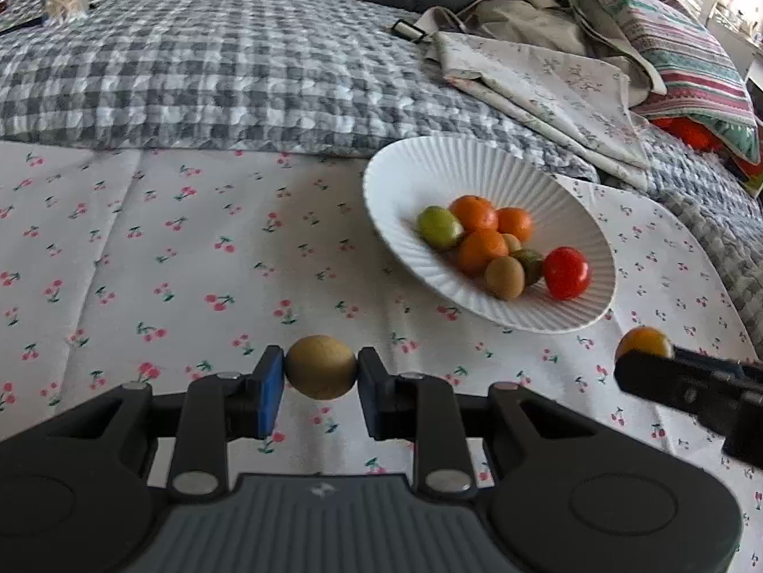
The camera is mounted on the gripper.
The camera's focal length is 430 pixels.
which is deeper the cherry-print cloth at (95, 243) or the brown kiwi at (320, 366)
cherry-print cloth

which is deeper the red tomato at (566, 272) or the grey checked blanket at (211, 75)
grey checked blanket

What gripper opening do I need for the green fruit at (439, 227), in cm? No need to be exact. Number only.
3

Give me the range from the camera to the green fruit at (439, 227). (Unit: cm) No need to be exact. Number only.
29

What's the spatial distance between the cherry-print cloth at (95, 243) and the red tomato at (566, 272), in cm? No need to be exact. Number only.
33

